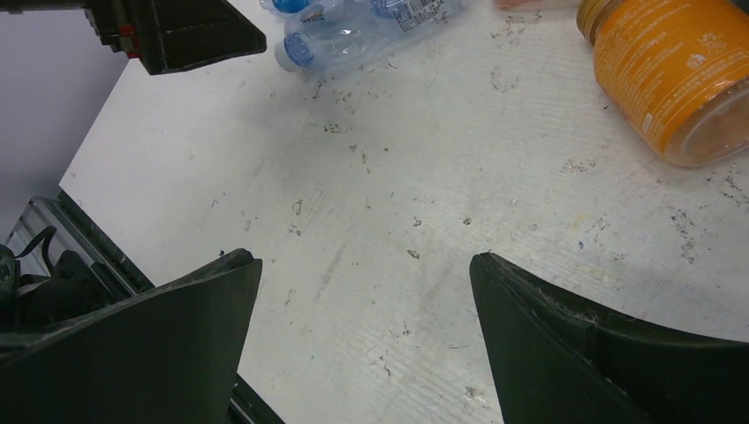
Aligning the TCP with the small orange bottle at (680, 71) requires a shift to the right.
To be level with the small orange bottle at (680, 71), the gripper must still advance eight centimetres.
